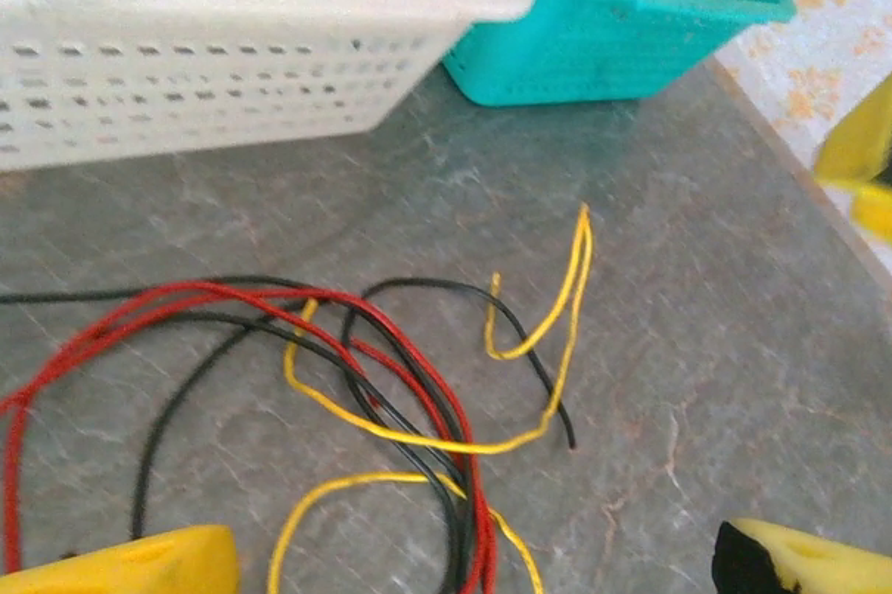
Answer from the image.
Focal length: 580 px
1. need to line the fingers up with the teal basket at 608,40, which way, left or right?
right
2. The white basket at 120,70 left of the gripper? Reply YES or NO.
YES
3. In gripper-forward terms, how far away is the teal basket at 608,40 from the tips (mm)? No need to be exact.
about 301 mm
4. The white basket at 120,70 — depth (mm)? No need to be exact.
about 179 mm
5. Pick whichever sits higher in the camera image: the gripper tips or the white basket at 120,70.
the white basket at 120,70
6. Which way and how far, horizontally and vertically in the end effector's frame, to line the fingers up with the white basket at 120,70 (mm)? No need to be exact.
111 mm to the left, 69 mm up
